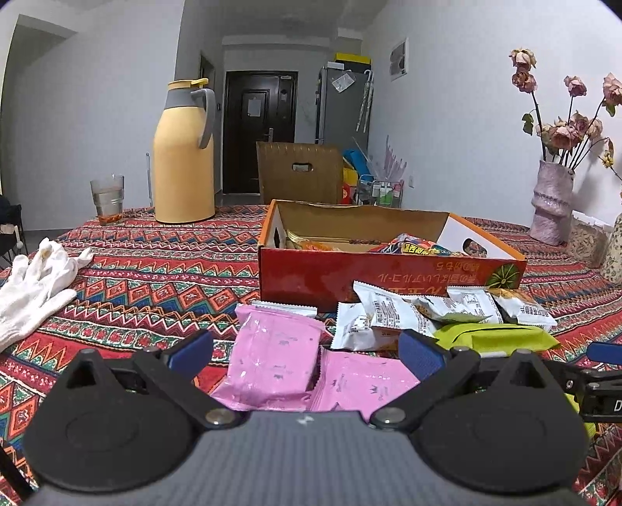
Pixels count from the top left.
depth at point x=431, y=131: 159.7 cm
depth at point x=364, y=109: 282.4 cm
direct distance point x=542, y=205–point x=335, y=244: 65.8 cm
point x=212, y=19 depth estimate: 274.6 cm
